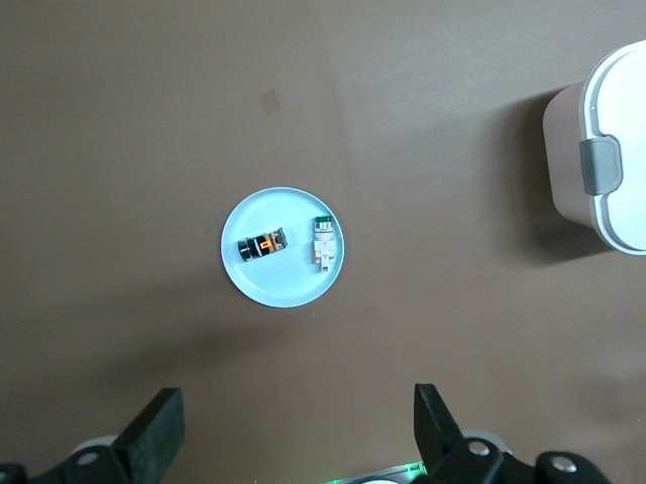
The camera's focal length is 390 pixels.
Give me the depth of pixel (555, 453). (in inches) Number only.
3.9
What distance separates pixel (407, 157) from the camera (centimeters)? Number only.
58.2
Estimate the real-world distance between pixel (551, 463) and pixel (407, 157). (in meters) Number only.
0.524
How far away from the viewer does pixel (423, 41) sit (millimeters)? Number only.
550
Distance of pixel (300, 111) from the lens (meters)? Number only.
0.567
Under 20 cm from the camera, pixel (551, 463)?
yes
